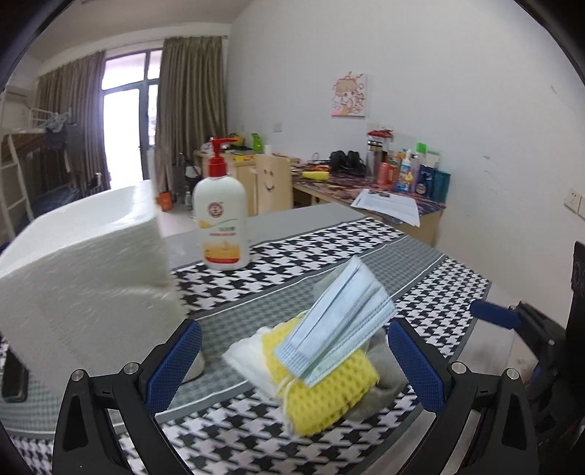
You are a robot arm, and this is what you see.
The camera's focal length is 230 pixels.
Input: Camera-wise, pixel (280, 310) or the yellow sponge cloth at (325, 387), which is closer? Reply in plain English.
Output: Looks like the yellow sponge cloth at (325, 387).
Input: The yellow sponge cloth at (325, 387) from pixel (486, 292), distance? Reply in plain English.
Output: Roughly 15.4 inches in a straight line.
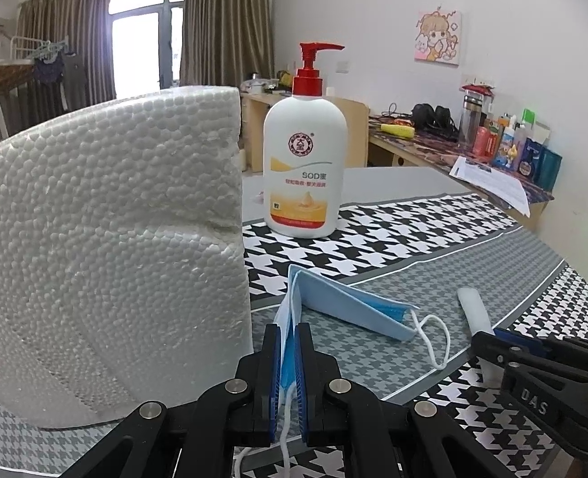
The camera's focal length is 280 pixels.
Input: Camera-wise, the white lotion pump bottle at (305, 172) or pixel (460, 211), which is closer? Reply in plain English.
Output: Looks like the white lotion pump bottle at (305, 172).
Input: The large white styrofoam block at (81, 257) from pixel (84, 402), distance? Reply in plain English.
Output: Roughly 3.9 inches in a straight line.
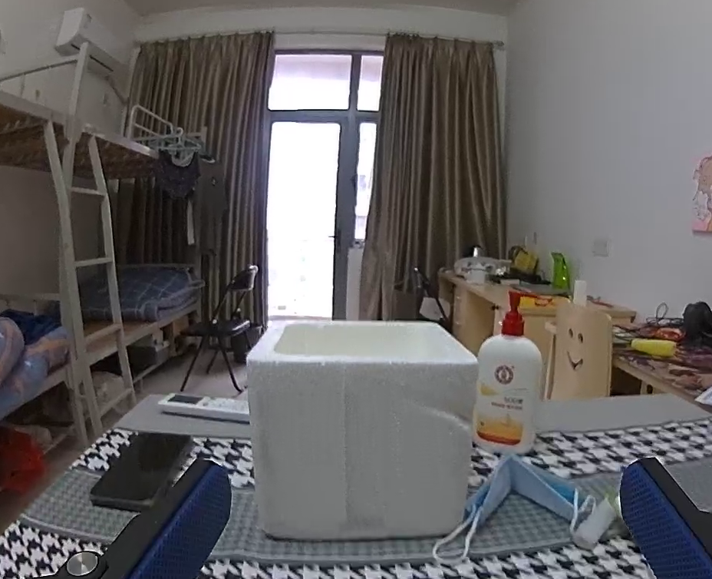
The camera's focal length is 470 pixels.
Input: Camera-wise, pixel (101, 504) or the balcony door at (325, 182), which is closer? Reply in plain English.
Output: Looks like pixel (101, 504).
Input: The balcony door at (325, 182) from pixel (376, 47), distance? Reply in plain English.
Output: Roughly 51.1 inches in a straight line.
